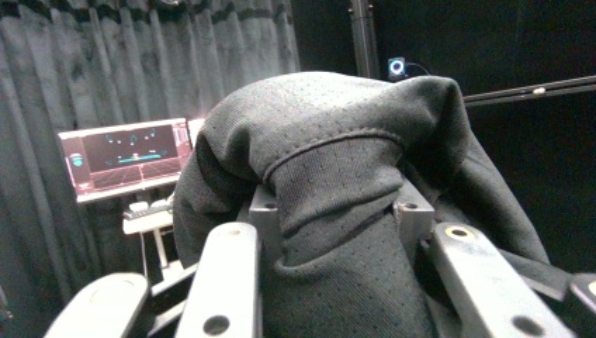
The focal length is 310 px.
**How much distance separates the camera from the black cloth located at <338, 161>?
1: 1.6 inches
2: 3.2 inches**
2: 3.2 inches

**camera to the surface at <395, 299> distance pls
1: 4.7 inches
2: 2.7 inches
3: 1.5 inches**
2: 2.7 inches

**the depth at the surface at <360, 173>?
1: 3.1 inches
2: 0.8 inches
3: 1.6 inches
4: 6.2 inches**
1: 3.1 inches

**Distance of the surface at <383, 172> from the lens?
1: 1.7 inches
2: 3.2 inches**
2: 3.2 inches

